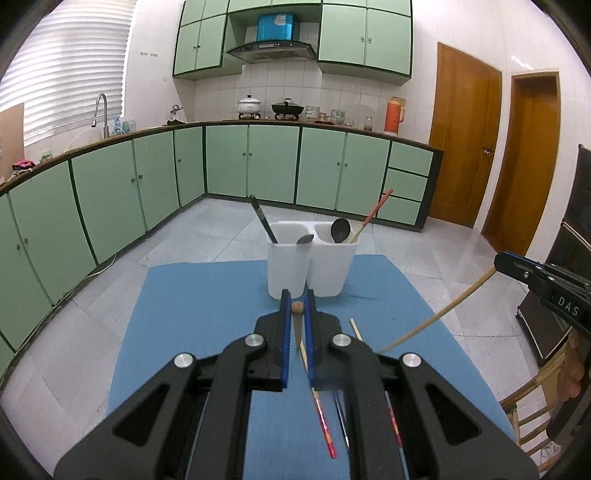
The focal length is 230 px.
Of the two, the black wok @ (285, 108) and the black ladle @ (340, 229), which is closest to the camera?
the black ladle
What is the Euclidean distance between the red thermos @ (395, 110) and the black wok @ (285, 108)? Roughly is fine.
0.96m
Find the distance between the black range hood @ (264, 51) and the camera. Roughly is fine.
1.50m
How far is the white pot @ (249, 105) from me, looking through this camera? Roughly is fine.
1.86m
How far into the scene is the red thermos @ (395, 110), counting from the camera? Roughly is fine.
1.50m
